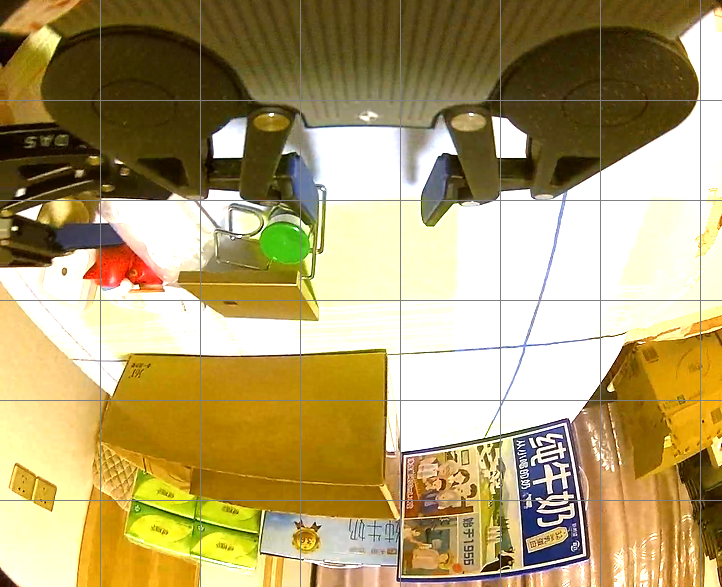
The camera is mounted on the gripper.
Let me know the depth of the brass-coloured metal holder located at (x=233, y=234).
21.7 cm
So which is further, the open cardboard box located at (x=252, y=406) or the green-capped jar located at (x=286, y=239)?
the open cardboard box
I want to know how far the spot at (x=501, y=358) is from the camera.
31.8 cm
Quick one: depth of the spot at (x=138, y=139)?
5.5 cm
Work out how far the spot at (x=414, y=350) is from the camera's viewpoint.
31.5 cm
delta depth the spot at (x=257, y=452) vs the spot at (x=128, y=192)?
11.5 cm
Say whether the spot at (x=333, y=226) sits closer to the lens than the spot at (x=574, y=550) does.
yes
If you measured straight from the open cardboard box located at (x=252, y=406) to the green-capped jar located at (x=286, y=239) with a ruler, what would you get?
17.8 cm
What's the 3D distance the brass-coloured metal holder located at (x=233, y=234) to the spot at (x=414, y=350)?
19.2 cm
